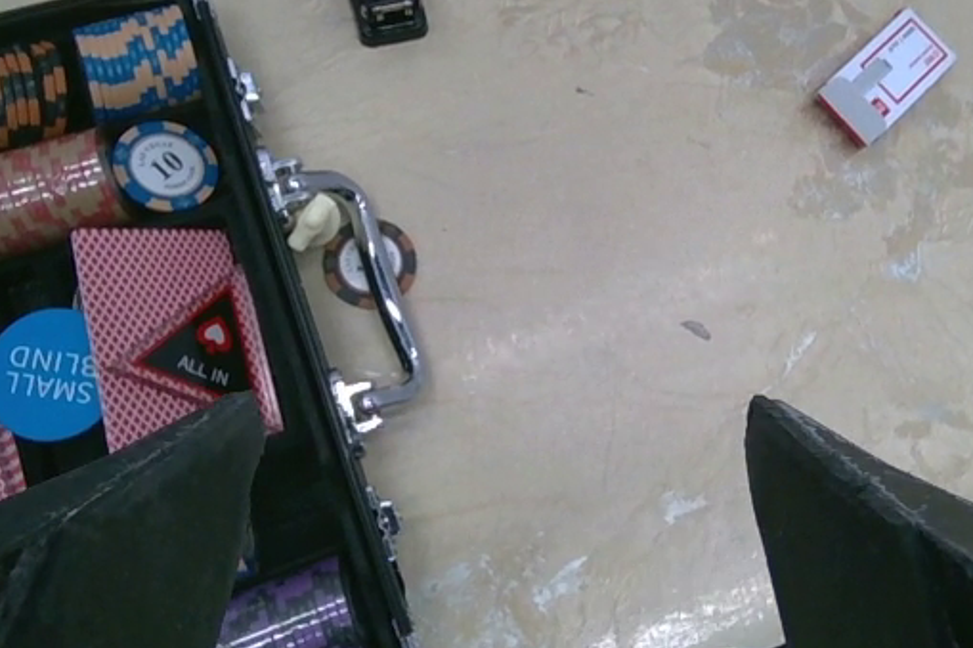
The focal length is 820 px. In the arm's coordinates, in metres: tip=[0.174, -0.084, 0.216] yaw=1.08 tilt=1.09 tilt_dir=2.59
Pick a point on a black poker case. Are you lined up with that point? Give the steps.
Black poker case: pixel (324, 518)
Going straight down, the gripper lands at: (461, 453)
Gap right in the picture: about -0.053 m
Gap up in the picture: about -0.026 m
Picture right, in the arm's axes = (cos(yaw), sin(yaw)) = (cos(1.08), sin(1.08)) = (0.471, 0.882)
Picture up, in the arm's axes = (-sin(yaw), cos(yaw)) = (-0.882, 0.471)
Move = gap right * picture right + gap up * picture up = -0.053 * (0.471, 0.882) + (-0.026) * (-0.882, 0.471) = (-0.002, -0.059) m
New position = tip + move = (0.174, -0.084) + (-0.002, -0.059) = (0.172, -0.143) m
Distance to move = sqrt((-0.002)^2 + (-0.059)^2) = 0.059 m
Lined up (within 0.02 m)? 0.059 >= 0.02, so no
